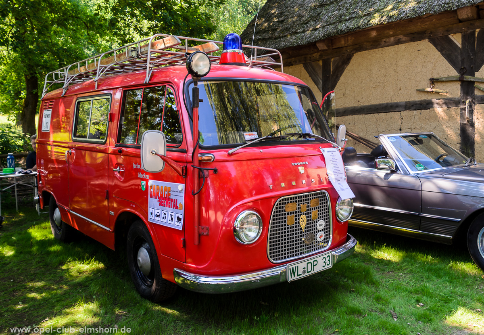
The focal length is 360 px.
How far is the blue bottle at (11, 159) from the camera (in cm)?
834.4
